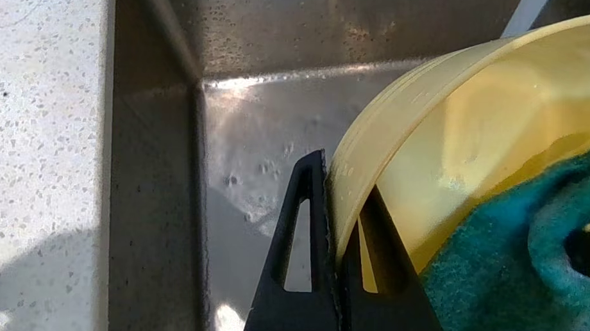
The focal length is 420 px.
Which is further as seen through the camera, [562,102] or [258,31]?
[258,31]

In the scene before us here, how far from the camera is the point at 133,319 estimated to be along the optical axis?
0.27 meters

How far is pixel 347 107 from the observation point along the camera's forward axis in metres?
0.48

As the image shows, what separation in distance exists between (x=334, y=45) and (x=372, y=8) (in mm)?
60

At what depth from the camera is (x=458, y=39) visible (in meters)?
0.47

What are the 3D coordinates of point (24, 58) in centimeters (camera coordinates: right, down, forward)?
(-18.9, -7.5, 28.6)

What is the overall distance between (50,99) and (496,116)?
0.878 ft

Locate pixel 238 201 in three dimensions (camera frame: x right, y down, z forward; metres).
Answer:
(-0.062, 0.039, 0.448)

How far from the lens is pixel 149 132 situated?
1.121 feet

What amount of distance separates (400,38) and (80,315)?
15.85 inches

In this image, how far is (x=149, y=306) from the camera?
0.29 m

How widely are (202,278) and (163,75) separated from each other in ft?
0.67

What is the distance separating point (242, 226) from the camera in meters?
0.44

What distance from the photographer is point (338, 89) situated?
0.49m

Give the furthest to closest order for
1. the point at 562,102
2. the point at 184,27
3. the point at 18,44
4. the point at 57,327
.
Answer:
the point at 184,27, the point at 18,44, the point at 57,327, the point at 562,102

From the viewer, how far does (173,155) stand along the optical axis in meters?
0.40

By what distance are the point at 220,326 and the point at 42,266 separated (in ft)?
0.70

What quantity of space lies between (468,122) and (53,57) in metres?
0.27

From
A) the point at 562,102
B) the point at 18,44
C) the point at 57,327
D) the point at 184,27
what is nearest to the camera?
the point at 562,102

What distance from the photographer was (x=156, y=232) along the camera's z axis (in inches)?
12.90

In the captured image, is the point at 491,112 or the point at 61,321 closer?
the point at 491,112

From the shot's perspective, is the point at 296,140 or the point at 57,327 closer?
the point at 57,327

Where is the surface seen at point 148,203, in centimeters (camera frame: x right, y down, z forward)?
(-11.6, 3.0, 32.2)
